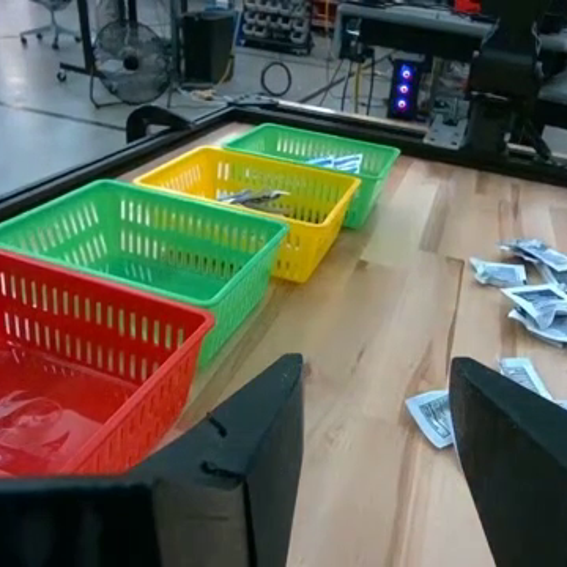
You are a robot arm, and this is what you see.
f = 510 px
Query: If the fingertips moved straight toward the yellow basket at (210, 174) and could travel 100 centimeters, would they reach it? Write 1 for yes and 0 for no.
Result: 1
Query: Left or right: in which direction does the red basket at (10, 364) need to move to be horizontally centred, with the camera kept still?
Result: right
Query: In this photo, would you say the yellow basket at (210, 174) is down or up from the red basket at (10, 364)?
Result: up
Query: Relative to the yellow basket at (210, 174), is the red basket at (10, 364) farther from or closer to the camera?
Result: closer
